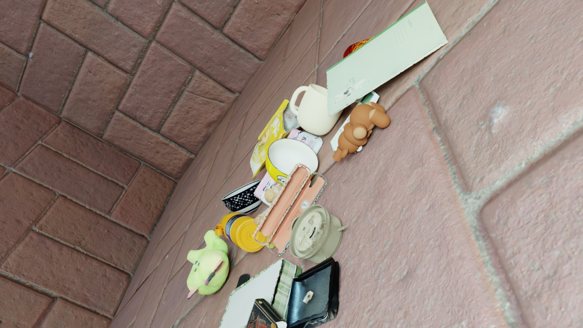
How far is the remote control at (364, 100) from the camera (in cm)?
84.6
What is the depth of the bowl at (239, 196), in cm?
115.1
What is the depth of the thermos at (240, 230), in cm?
104.8
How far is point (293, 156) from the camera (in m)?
0.897
